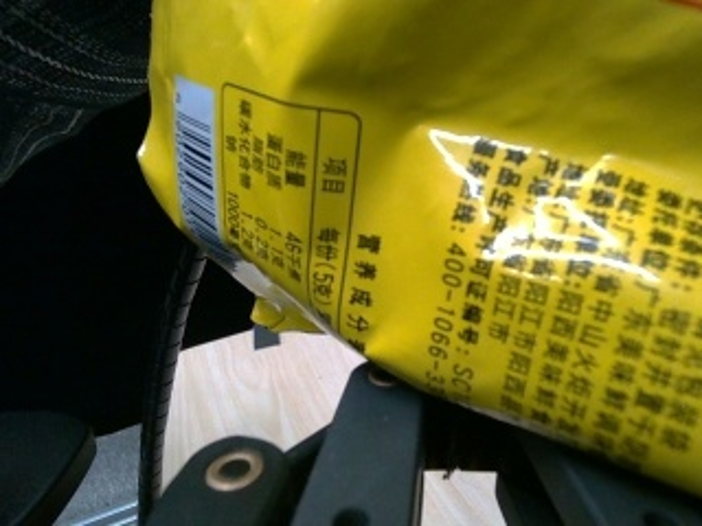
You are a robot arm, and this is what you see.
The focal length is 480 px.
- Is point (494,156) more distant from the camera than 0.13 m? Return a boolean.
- False
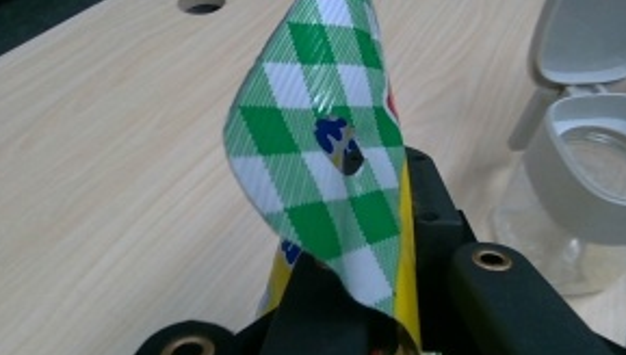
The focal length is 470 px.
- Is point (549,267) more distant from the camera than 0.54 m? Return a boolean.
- False
